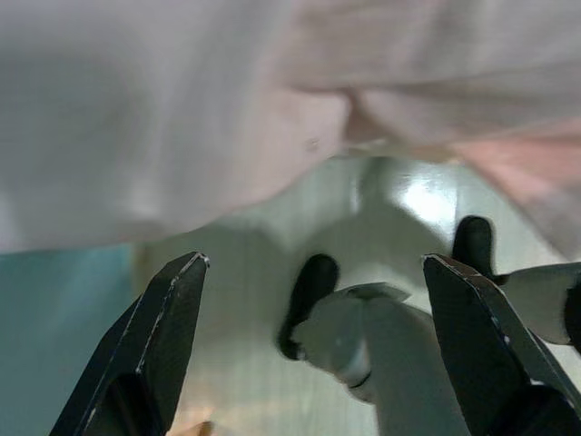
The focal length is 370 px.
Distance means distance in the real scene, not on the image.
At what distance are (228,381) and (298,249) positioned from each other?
0.273m

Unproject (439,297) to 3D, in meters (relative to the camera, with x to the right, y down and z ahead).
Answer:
(0.041, 0.022, 0.102)

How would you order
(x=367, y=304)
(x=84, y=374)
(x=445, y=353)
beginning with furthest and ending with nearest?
(x=367, y=304)
(x=445, y=353)
(x=84, y=374)

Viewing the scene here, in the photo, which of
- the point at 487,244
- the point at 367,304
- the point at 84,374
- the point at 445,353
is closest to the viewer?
the point at 84,374

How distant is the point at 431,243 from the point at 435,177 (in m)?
0.120

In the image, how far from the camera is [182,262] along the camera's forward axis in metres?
0.099

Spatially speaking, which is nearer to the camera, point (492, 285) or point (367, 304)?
point (492, 285)

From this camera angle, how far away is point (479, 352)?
8.0 centimetres

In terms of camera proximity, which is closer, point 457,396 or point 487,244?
point 457,396

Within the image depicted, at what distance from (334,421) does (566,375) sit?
72.5cm

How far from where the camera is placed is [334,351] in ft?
1.089

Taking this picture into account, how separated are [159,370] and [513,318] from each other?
75 mm

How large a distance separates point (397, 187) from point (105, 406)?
642mm

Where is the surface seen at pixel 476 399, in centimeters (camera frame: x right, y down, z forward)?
(4.0, 4.0, 8.0)

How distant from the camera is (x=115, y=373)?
0.066 metres

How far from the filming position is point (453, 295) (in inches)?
3.73

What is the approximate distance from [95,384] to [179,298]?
26 millimetres

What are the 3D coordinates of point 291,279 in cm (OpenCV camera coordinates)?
(-0.2, 10.8, 64.6)

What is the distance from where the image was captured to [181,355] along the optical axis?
3.47 inches

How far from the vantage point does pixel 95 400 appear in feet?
0.204

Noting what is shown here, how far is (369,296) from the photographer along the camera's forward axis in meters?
0.335

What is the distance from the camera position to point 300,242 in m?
0.641

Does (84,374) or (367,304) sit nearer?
(84,374)
